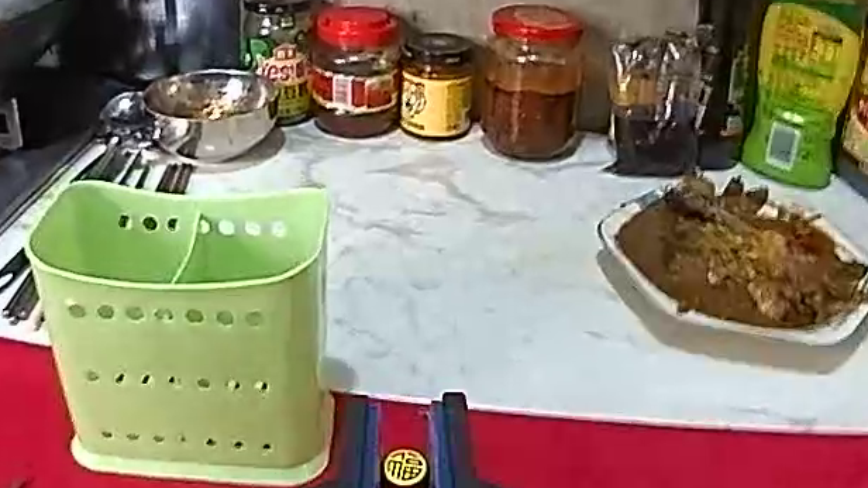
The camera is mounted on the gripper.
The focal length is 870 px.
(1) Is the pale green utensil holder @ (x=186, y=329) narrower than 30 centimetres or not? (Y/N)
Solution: Y
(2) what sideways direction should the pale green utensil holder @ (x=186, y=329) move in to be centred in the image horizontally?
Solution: Right
